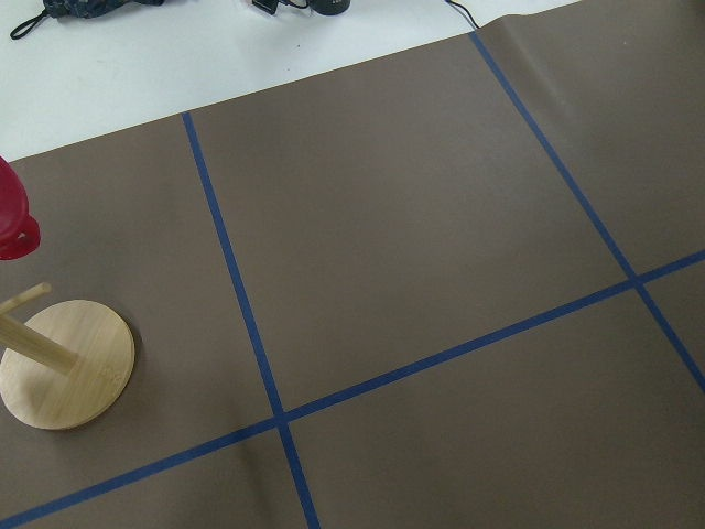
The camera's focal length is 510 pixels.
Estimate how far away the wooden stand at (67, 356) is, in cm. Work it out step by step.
Actual span: about 12.5 cm
Edges: (67, 302), (67, 428)
Apparent span = 428 - 302 = 126 px
Depth = focal length * actual span / apparent span = 510 * 12.5 / 126 = 50.6 cm
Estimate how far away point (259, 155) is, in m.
0.618
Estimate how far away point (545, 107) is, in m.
0.651
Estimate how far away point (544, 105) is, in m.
0.653
